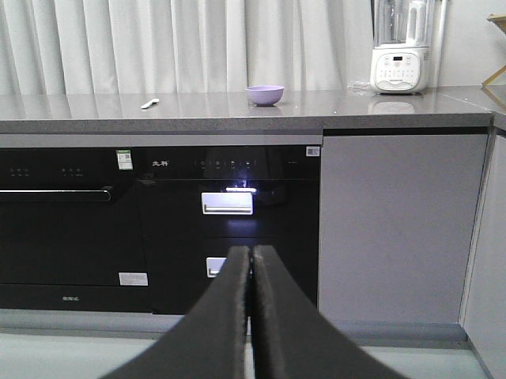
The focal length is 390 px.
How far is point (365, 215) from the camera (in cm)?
116.8
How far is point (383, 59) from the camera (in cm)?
139.4
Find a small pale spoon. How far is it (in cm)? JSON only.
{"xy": [149, 102], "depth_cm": 141.7}
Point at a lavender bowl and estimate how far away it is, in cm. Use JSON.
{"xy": [266, 94], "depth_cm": 127.1}
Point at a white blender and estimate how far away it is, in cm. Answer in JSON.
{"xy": [400, 48], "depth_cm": 137.3}
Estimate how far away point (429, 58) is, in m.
1.450
